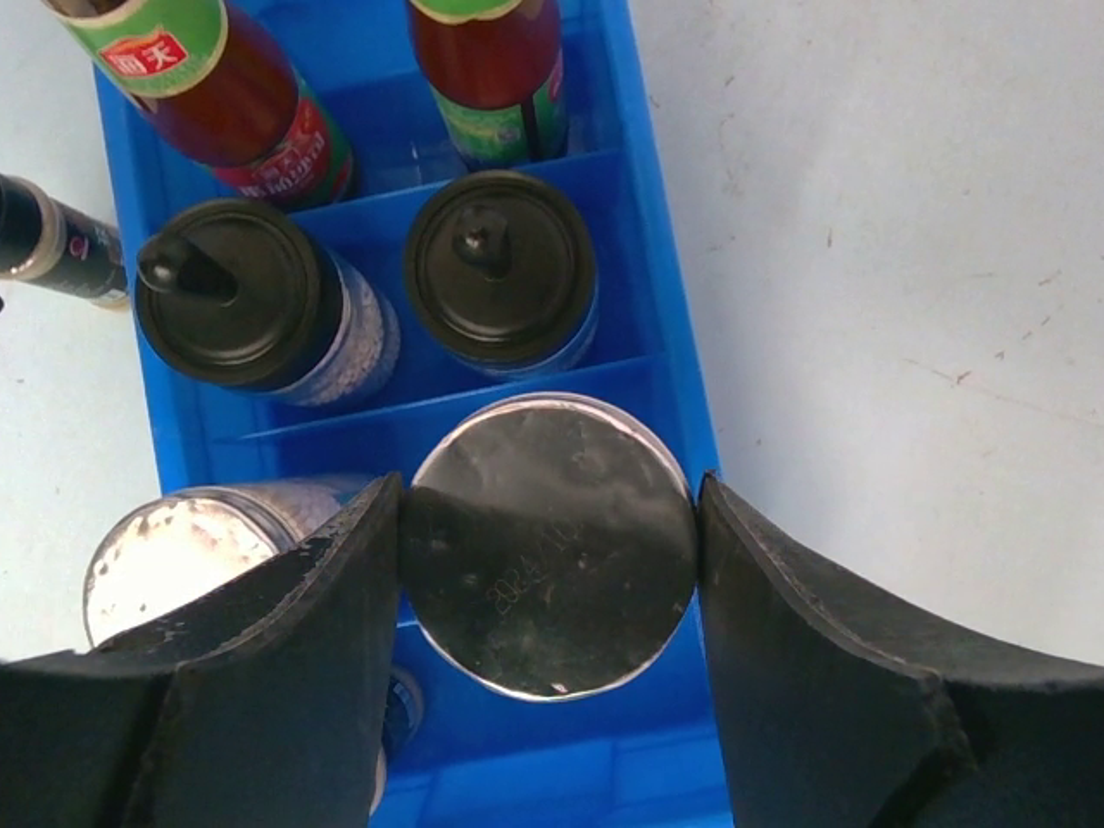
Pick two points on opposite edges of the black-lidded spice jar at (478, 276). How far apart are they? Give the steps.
Actual span ≈ 6.1 cm
Endpoints: (404, 276), (595, 276)
Span in pixels = 595 - 404 = 191 px
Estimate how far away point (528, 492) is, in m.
0.137
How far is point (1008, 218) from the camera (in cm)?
34.5
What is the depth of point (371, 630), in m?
0.108
